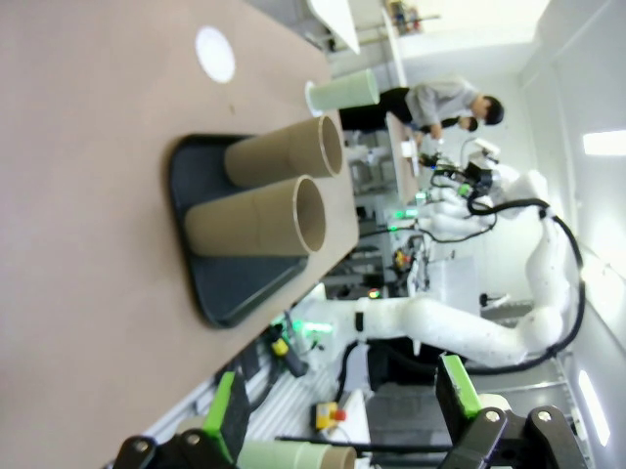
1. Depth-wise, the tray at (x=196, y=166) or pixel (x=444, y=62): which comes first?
The tray at (x=196, y=166) is closest.
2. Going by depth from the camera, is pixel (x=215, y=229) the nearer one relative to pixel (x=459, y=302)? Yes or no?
Yes.
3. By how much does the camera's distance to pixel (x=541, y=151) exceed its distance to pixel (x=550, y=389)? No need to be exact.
0.9 m.
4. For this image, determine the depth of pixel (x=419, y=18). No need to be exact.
Roughly 3.5 m.
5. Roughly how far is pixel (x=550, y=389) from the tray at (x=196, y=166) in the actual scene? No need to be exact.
I'd say 4.4 m.
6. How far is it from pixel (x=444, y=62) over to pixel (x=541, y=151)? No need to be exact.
About 1.9 m apart.
